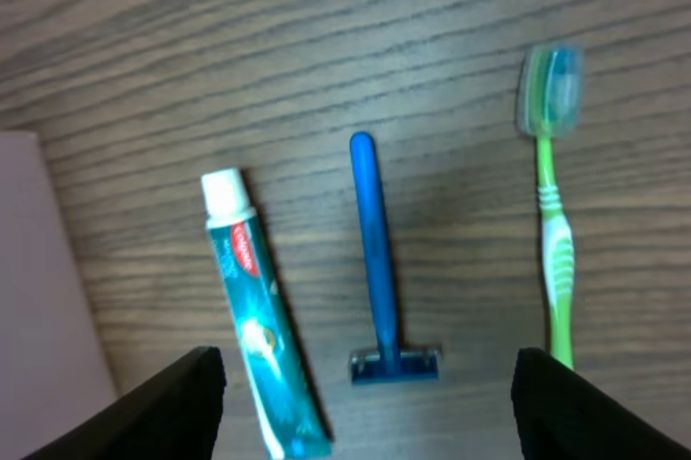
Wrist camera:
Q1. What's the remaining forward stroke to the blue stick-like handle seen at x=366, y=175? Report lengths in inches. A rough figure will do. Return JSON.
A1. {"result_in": 4}

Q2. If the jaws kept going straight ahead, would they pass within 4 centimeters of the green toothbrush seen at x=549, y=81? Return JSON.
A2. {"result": false}

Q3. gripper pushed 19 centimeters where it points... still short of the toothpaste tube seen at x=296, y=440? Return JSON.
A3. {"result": false}

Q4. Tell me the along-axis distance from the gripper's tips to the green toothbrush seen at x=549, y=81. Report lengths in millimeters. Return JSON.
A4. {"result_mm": 101}

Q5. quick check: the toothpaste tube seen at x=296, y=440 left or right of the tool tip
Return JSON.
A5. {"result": "left"}

